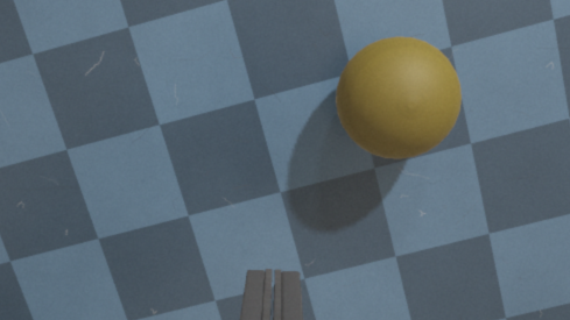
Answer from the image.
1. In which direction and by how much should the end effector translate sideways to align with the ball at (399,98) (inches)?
My estimate is 1.5in to the right.
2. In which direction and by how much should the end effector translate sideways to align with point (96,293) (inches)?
My estimate is 3.0in to the left.
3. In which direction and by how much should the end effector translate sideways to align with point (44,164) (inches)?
My estimate is 3.7in to the left.
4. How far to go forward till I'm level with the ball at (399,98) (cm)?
About 3.7cm.
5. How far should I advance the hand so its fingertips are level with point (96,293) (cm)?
7.8cm more.
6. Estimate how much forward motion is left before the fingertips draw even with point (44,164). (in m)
0.079m or so.
